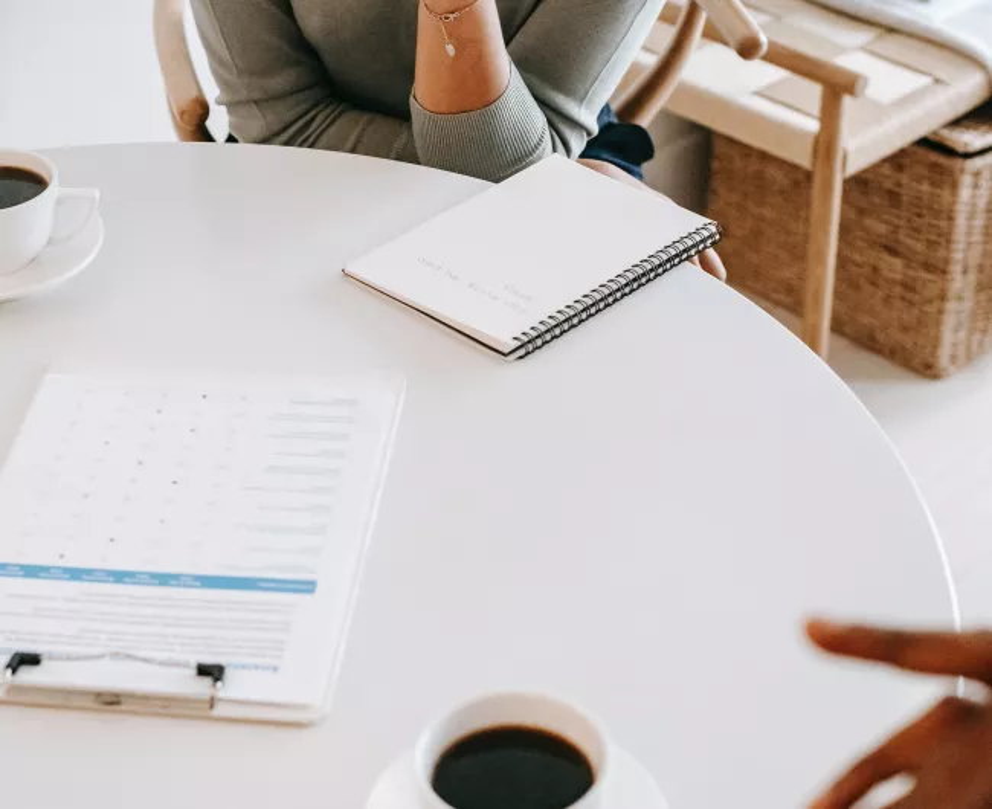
Operator: Depth reading at the notebook spiral binding?
A) 1.3 m
B) 2.2 m
C) 0.8 m
Robot: A) 1.3 m
Operator: Depth reading at the spiral notebook?
A) 1.3 m
B) 2.1 m
C) 0.8 m
Robot: A) 1.3 m
Operator: Depth reading at the chair leg at (824,222)?
A) 2.1 m
B) 6.4 m
C) 3.7 m
D) 1.2 m
Robot: A) 2.1 m
Operator: Depth reading at the surface at (516,206)?
A) 1.4 m
B) 3.0 m
Robot: A) 1.4 m
Operator: Depth reading at the surface at (371,687)?
A) 0.5 m
B) 1.1 m
C) 0.1 m
D) 0.3 m
Robot: B) 1.1 m
Operator: Depth reading at the surface at (563,84)?
A) 0.4 m
B) 0.8 m
C) 1.6 m
D) 3.3 m
Robot: C) 1.6 m
Operator: Please give distance of the surface at (563,84) from the spiral notebook at (534,257).
A) 0.5 m
B) 0.3 m
C) 0.2 m
D) 0.9 m
Robot: B) 0.3 m
